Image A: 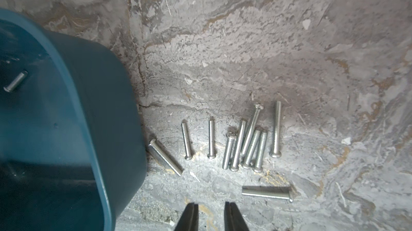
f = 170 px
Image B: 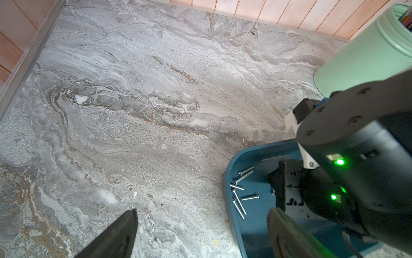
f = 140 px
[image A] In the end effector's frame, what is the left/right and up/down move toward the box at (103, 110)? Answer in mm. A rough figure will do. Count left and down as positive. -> (75, -36)
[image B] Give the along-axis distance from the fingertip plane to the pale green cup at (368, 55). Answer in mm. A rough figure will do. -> 246
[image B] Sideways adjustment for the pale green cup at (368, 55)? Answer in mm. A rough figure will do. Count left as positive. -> -318
